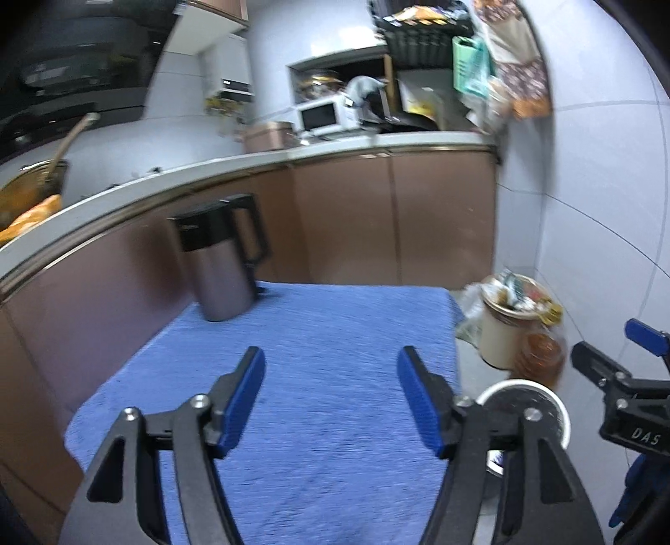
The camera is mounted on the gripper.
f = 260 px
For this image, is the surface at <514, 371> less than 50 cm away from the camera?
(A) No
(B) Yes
(A)
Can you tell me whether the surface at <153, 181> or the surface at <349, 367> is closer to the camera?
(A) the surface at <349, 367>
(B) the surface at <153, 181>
(A)
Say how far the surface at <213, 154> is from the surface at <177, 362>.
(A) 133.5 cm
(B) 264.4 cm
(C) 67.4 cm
(A)
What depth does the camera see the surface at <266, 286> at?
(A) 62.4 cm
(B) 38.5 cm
(A)
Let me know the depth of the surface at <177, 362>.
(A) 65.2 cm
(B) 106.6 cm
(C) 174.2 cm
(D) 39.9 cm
(D)
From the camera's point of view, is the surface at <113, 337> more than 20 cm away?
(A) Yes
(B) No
(A)
